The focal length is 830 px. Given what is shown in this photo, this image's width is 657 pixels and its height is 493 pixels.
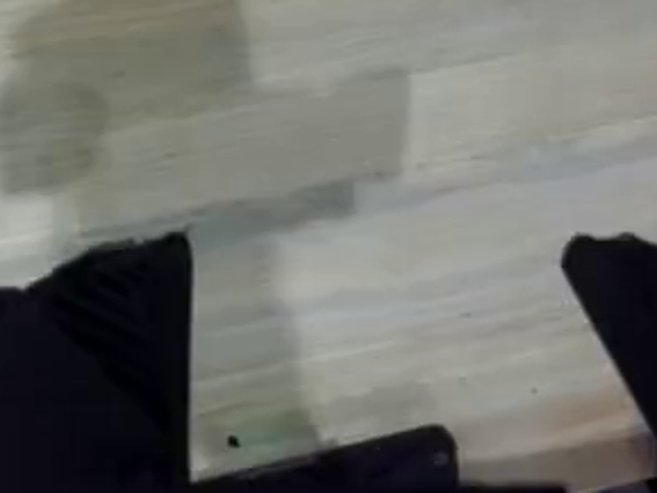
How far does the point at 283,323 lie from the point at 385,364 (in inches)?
2.50

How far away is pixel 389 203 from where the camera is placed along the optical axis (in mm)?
428

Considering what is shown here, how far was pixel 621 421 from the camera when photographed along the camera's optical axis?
0.520m

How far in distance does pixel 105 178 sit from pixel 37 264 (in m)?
0.054

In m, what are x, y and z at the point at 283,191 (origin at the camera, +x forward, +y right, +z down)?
(0.409, -0.023, -0.027)

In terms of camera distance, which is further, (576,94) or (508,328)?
(508,328)

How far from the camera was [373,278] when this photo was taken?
0.440 m

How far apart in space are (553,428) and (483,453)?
1.71 inches

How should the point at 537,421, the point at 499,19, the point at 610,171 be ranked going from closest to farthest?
the point at 499,19 → the point at 610,171 → the point at 537,421

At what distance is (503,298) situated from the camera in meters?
0.468

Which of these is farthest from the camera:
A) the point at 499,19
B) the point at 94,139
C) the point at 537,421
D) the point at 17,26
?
the point at 537,421

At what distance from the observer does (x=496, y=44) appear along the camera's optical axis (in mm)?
418

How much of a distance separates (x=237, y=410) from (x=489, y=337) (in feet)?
0.468

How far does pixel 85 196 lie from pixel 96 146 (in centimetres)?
2.5

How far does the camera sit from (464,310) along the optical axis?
1.519ft

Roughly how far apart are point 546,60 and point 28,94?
0.253 m

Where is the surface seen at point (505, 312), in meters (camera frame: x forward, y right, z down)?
(0.471, 0.093, 0.035)

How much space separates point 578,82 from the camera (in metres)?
0.438

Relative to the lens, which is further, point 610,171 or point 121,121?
point 610,171

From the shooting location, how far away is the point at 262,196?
1.332 ft

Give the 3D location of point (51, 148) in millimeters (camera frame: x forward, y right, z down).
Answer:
(366, -128, -45)

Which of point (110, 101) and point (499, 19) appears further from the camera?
point (499, 19)

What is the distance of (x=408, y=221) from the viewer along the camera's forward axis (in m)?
0.435
